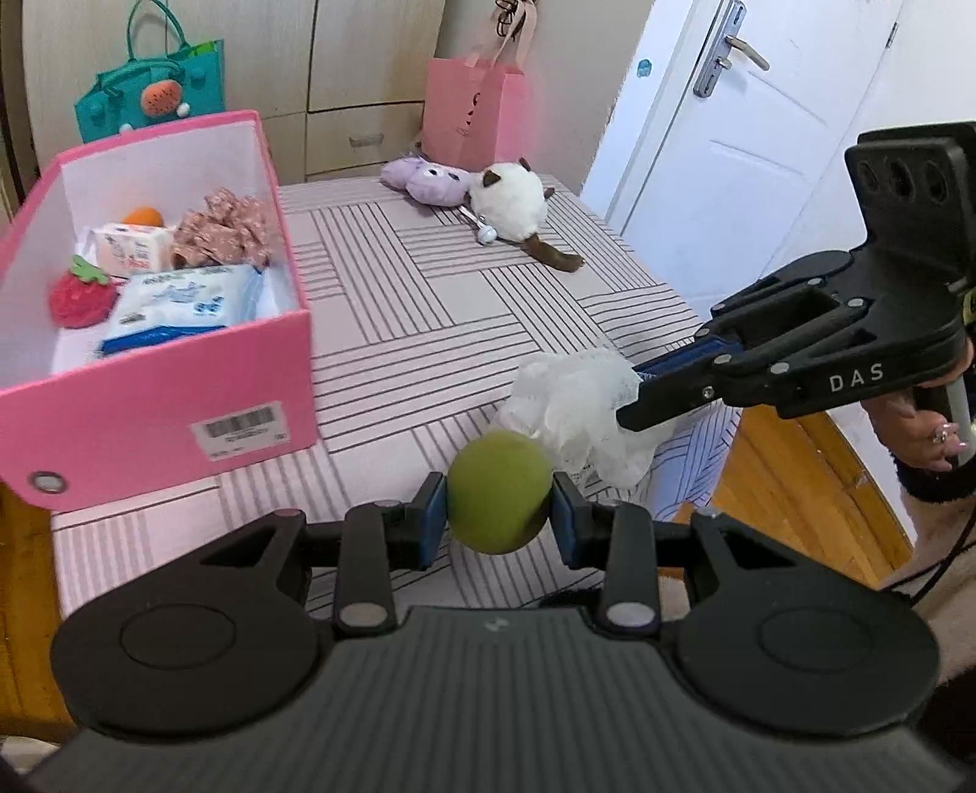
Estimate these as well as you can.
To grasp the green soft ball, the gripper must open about 3 cm.
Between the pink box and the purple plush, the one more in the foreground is the pink box.
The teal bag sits 53 cm from the camera.
